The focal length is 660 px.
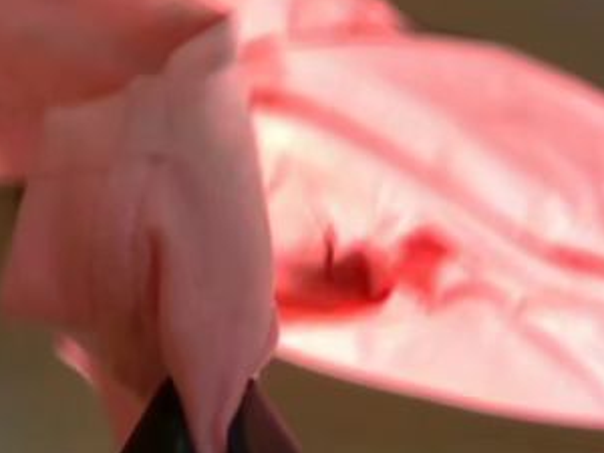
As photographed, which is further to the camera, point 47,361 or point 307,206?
point 307,206

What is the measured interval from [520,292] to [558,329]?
0.041 metres

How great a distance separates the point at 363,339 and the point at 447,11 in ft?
0.644

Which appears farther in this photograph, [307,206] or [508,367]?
[508,367]

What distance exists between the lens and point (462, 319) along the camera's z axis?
0.354 metres

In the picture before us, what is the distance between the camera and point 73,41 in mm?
206

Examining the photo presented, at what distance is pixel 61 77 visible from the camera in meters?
0.207

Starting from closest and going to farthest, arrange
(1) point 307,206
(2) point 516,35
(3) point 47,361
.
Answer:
(3) point 47,361, (1) point 307,206, (2) point 516,35

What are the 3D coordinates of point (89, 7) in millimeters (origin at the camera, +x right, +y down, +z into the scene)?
(-71, -73, 207)

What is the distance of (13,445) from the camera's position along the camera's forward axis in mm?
220

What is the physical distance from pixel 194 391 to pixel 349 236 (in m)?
0.225

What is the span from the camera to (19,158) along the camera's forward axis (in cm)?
21.5

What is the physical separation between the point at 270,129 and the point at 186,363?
196mm

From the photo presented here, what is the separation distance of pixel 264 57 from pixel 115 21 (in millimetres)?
81

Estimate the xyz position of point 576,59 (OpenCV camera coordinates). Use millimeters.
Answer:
(183, -114, 463)

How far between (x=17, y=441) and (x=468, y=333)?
0.753 ft

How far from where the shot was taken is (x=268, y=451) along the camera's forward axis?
0.232 ft

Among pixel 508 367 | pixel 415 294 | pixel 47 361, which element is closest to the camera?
pixel 47 361

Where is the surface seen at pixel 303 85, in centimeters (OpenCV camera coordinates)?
(0.0, -6.3, 29.1)

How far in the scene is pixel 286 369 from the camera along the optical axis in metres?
0.296

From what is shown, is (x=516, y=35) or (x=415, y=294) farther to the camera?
(x=516, y=35)

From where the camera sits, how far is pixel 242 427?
0.076 metres

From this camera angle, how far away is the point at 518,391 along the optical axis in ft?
1.271
